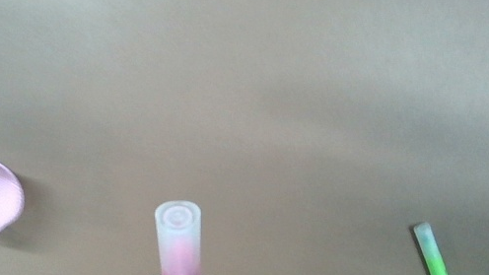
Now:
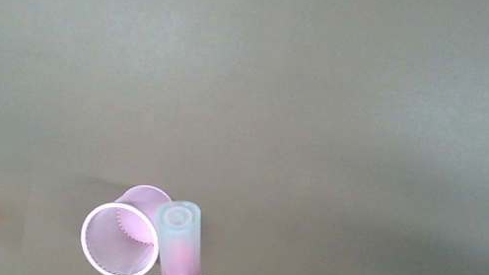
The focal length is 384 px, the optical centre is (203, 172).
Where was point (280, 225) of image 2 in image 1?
[142, 192]
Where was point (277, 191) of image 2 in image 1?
[133, 152]
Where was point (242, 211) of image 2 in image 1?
[95, 179]
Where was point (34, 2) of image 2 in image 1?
out of view
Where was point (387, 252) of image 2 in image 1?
[269, 215]
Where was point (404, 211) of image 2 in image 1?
[283, 165]
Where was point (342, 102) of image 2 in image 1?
[195, 33]
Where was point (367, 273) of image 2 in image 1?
[249, 240]
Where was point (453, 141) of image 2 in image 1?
[332, 75]
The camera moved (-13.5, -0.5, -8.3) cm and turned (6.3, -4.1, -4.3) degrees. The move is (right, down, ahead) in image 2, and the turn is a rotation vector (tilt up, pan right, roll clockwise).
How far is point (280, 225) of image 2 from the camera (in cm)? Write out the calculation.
Match in image 1: (142, 192)
Lens distortion: small
Without the rotation = (142, 192) rotated by (-6.3, 4.1, 4.3) degrees = (166, 231)
Disparity in x = 166 - 280 = -114 px
Pixels from centre = 166 - 203 = -37 px
Depth = (focal length · move right - pixels from centre · move ahead) / disparity = (384 · (-13.5) - (-37) · (-8.3)) / (-114) = (-5184 - 307.1) / (-114) = -5491.1 / (-114) = 48.2 cm
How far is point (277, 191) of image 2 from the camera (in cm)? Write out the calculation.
Match in image 1: (133, 152)
Lens distortion: small
Without the rotation = (133, 152) rotated by (-6.3, 4.1, 4.3) degrees = (161, 190)
Disparity in x = 161 - 277 = -116 px
Pixels from centre = 161 - 203 = -42 px
Depth = (focal length · move right - pixels from centre · move ahead) / disparity = (384 · (-13.5) - (-42) · (-8.3)) / (-116) = (-5184 - 348.6) / (-116) = -5532.6 / (-116) = 47.7 cm
